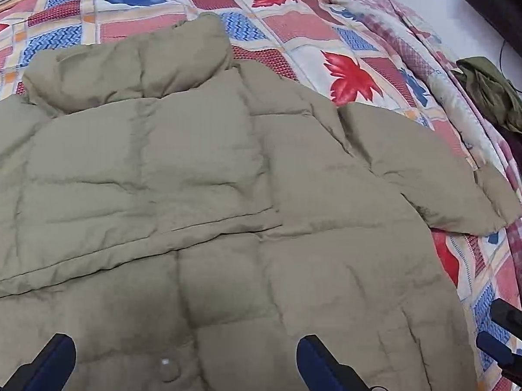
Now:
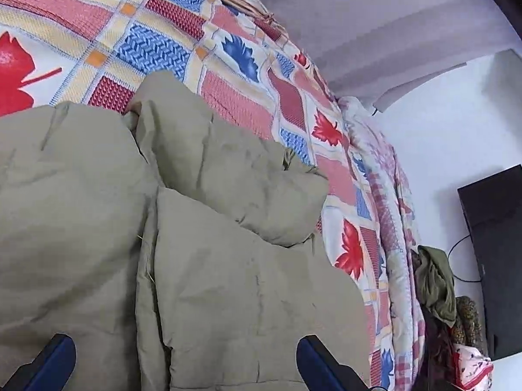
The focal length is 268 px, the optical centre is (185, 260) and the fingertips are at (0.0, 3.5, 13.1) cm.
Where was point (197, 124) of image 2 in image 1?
[47, 63]
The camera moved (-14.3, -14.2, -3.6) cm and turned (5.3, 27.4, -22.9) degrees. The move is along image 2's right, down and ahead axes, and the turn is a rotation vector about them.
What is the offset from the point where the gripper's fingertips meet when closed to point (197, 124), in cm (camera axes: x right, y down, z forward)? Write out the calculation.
Match in image 1: (47, 63)
Lens distortion: too large to triangulate
Estimated depth ≈ 18.8 cm
Right of the camera ≈ 1.0 cm
Down from the camera ≈ -10.5 cm
From the fingertips = (right, down, depth) − fingertips = (1.0, -10.5, 18.8) − (0.0, 3.5, 13.1) = (1.0, -14.0, 5.7) cm
Is that point where the fingertips would close? no
